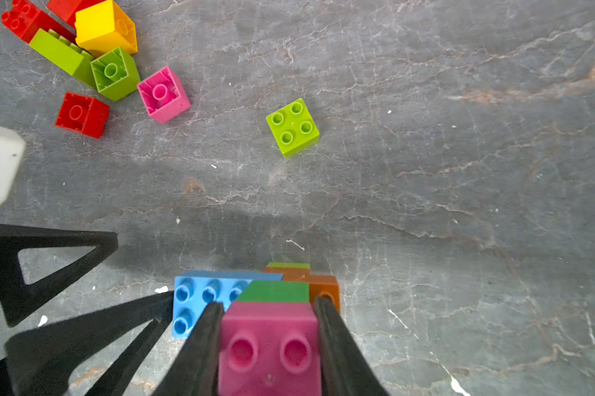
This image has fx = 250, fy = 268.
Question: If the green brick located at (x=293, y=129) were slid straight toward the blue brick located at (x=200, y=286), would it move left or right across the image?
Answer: left

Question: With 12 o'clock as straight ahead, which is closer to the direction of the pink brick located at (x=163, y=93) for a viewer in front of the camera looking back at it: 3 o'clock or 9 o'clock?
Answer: 3 o'clock

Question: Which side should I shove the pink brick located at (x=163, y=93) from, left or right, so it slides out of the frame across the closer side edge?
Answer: right

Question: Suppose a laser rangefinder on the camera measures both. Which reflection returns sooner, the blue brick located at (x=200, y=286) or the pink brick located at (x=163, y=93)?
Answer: the blue brick

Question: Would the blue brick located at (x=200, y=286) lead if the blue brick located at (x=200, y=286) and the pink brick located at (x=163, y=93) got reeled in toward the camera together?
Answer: yes

